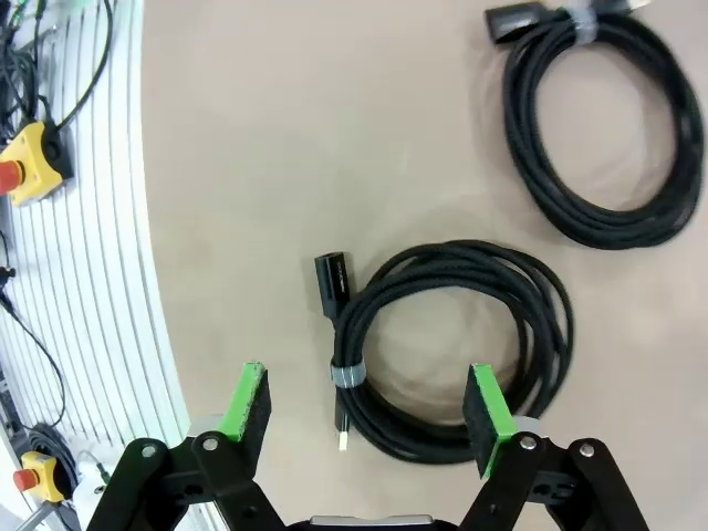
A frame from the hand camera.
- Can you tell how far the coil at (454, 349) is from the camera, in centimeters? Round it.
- The camera is 21 centimeters from the coil at (454, 349).
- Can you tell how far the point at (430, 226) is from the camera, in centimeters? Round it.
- The camera is 19 centimeters from the point at (430, 226).
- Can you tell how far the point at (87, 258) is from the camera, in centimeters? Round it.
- The camera is 41 centimeters from the point at (87, 258).
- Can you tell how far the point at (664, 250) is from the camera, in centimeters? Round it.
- The camera is 17 centimeters from the point at (664, 250).
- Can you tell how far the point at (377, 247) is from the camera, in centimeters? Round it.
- The camera is 20 centimeters from the point at (377, 247).
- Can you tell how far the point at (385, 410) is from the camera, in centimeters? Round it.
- The camera is 21 centimeters from the point at (385, 410).
